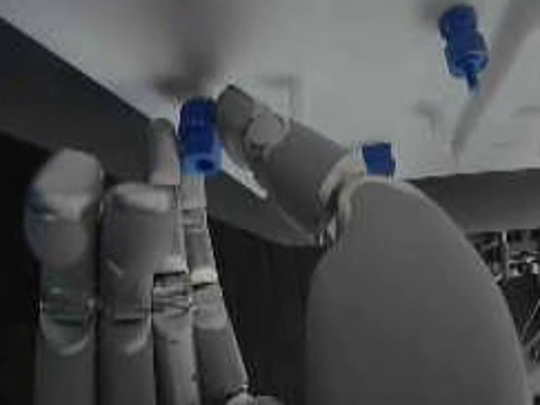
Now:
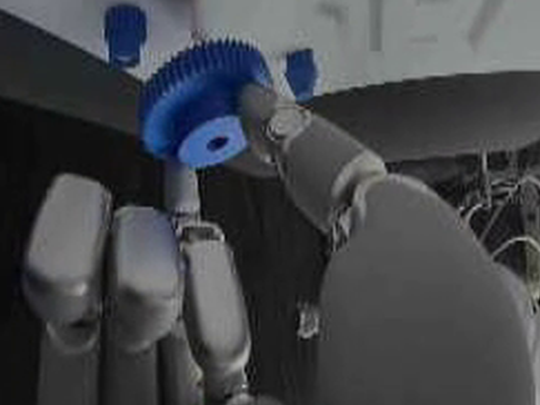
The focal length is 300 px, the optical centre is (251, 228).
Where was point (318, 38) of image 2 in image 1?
[405, 135]
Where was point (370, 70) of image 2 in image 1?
[446, 164]
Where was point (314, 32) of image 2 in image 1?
[403, 129]
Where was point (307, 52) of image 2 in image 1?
[386, 146]
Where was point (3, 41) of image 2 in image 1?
[53, 93]
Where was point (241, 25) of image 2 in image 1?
[333, 117]
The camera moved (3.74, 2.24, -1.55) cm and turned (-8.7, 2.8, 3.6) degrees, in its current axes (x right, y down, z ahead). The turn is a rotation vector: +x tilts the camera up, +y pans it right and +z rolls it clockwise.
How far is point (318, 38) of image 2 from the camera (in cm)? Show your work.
Same point in image 1: (405, 135)
Lens distortion: too large to triangulate
Depth ≈ 17.3 cm
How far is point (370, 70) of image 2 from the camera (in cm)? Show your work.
Same point in image 1: (446, 164)
Lens distortion: too large to triangulate
Depth ≈ 21.0 cm
